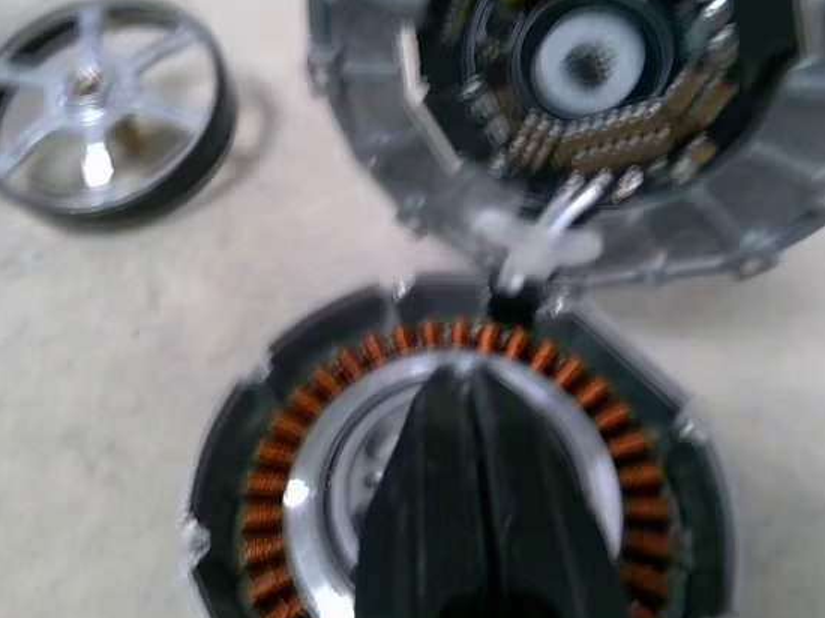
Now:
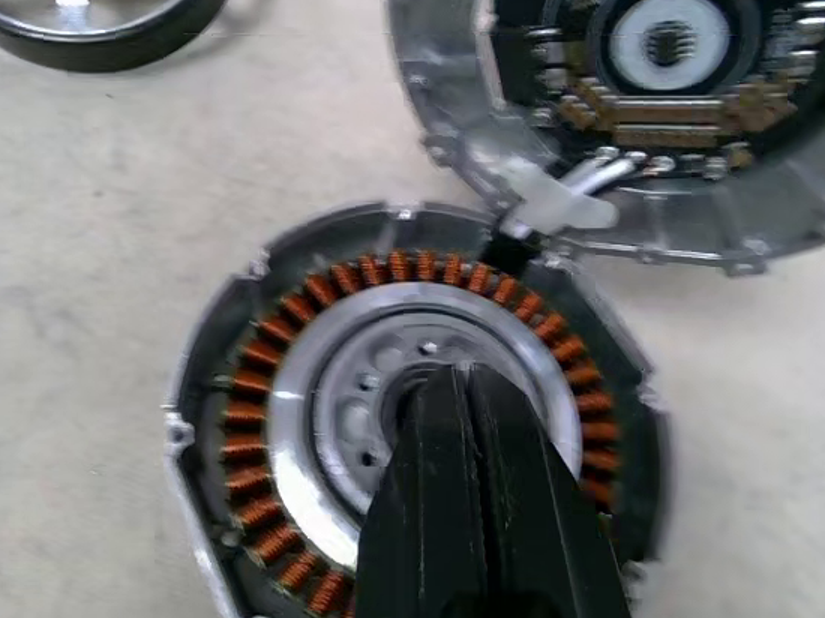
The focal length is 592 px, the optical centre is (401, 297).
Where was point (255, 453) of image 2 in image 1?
[275, 554]
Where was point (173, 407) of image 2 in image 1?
[189, 518]
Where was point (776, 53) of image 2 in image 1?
[693, 45]
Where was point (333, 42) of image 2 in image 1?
[334, 155]
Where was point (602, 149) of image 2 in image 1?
[566, 182]
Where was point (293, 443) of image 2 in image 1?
[311, 537]
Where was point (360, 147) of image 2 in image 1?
[369, 241]
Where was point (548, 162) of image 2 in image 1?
[519, 208]
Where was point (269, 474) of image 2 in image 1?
[290, 574]
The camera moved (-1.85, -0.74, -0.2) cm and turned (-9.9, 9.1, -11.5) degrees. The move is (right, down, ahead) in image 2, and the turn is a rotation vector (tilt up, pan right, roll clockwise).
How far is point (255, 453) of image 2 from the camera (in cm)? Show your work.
Same point in image 1: (275, 554)
Lens distortion: small
Without the rotation = (275, 554) rotated by (9.9, -9.1, 11.5) degrees = (143, 412)
Disparity in x = 143 - 255 = -112 px
Pixels from centre = 143 - 401 = -258 px
Depth = (focal length * move right - pixels from centre * move ahead) / disparity = (592 * (-1.85) - (-258) * (-0.2)) / (-112) = (-1095.2 - 51.6) / (-112) = -1146.8 / (-112) = 10.2 cm
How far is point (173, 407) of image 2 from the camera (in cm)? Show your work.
Same point in image 1: (189, 518)
Lens distortion: small
Without the rotation = (189, 518) rotated by (9.9, -9.1, 11.5) degrees = (56, 363)
Disparity in x = 56 - 173 = -117 px
Pixels from centre = 56 - 401 = -345 px
Depth = (focal length * move right - pixels from centre * move ahead) / disparity = (592 * (-1.85) - (-345) * (-0.2)) / (-117) = (-1095.2 - 69) / (-117) = -1164.2 / (-117) = 10.0 cm
